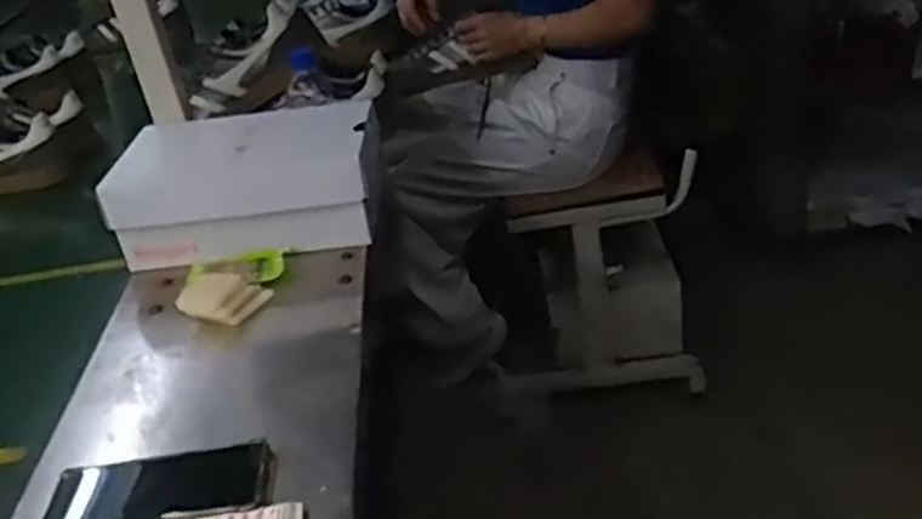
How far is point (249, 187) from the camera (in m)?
0.991
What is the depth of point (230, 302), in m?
0.893
